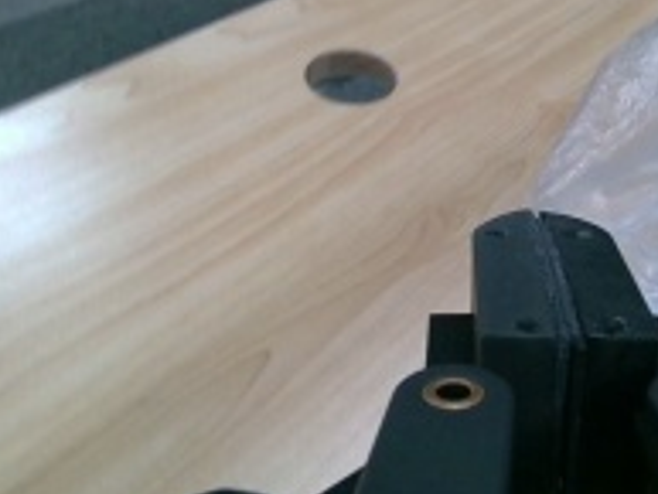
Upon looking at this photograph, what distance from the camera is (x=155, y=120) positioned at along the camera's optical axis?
37.6 cm

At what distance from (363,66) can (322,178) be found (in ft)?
0.309

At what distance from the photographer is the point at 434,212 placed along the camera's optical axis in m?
0.336

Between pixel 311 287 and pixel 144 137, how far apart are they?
11.9 centimetres

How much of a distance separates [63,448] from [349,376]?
96 millimetres

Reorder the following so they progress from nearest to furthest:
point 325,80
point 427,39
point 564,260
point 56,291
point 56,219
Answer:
point 564,260 → point 56,291 → point 56,219 → point 325,80 → point 427,39

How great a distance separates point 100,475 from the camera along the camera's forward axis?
0.256 m

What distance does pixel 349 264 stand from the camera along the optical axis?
0.315 m

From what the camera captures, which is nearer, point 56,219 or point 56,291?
point 56,291

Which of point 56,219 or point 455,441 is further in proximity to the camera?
point 56,219

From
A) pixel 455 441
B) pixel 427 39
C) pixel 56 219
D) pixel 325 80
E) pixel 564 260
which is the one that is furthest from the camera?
pixel 427 39

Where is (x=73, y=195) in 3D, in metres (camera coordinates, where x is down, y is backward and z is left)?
(-0.022, -0.341, 0.106)

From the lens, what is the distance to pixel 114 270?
0.314m

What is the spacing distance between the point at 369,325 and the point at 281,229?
2.45 inches

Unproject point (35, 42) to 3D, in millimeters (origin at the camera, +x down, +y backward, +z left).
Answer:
(-396, -1544, 552)

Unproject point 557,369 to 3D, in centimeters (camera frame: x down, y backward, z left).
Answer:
(1.3, -7.8, -2.5)

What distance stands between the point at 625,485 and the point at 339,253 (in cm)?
24.4

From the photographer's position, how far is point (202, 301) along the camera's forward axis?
30.3 cm

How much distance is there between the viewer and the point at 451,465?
62 mm

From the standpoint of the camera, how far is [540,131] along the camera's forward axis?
1.234ft

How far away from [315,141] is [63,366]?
0.152 metres

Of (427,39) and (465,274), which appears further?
(427,39)

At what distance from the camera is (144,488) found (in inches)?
9.95
